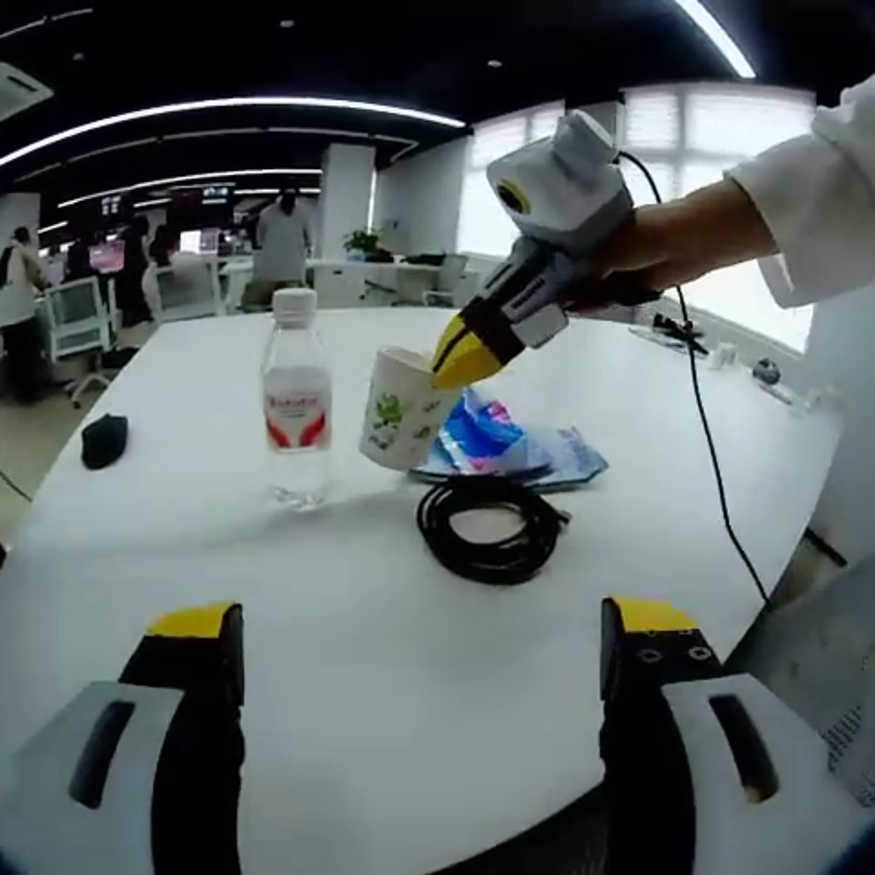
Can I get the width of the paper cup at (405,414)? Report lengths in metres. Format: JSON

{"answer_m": 0.059}

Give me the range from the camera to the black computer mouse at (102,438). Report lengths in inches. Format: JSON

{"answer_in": 12.6}

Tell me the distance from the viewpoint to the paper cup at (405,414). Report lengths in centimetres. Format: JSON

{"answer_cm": 28.0}

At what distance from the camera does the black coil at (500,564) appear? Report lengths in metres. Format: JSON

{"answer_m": 0.271}

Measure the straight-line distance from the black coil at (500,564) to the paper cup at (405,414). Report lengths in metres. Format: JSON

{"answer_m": 0.131}

